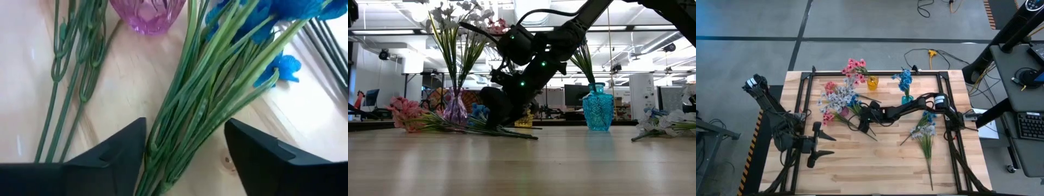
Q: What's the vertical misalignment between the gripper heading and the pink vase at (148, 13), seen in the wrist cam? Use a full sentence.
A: Viewed through the wrist-mounted camera, the pink vase at (148, 13) is displaced vertically from the gripper's boresight by 2.6 inches up.
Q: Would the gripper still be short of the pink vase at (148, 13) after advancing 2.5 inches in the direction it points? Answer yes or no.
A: No
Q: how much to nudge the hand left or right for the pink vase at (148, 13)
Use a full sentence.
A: The lateral move that lines the hand up with the pink vase at (148, 13) is 1.1 inches to the left.
